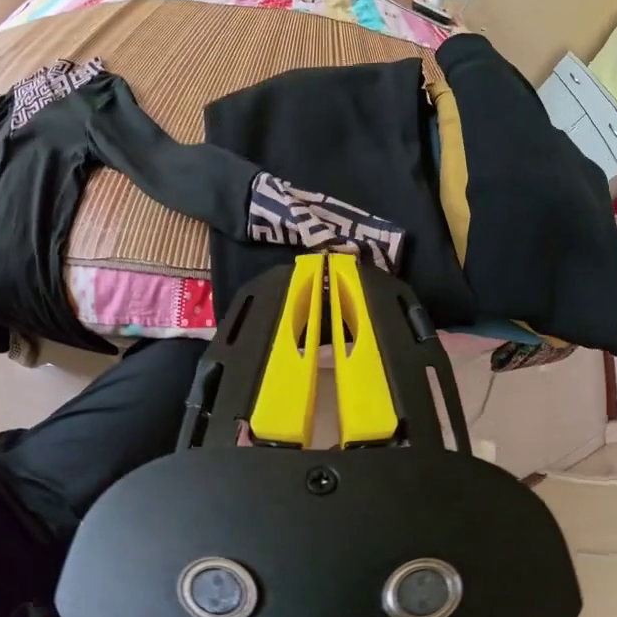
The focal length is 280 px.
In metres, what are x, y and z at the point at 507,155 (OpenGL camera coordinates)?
(0.179, 0.131, -0.187)

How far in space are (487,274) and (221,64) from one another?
594 mm

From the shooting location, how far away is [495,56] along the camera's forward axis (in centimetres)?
19.2

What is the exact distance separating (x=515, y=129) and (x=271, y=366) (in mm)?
287

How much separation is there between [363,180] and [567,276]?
206 millimetres

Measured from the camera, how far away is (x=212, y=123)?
251mm

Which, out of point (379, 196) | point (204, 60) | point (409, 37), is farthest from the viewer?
point (409, 37)

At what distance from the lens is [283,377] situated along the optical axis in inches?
2.92

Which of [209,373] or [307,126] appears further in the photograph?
[307,126]

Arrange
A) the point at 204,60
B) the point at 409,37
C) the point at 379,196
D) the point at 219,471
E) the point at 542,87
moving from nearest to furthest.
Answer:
the point at 219,471
the point at 379,196
the point at 204,60
the point at 409,37
the point at 542,87

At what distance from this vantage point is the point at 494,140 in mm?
196

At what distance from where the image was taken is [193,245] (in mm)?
322

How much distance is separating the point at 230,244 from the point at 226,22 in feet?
2.281

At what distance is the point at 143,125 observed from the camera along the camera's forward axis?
322mm

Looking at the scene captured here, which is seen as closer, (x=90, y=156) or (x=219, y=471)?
(x=219, y=471)

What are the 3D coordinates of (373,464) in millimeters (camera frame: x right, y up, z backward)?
(12, -31, -51)

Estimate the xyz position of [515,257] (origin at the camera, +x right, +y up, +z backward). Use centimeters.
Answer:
(17.0, 3.7, -19.1)

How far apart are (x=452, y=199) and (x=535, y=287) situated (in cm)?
11.4

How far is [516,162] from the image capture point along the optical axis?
0.596 ft

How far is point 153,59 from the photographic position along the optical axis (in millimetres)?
378

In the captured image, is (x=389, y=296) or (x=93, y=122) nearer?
(x=389, y=296)

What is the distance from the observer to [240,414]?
0.067m

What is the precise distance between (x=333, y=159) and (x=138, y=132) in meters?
0.309
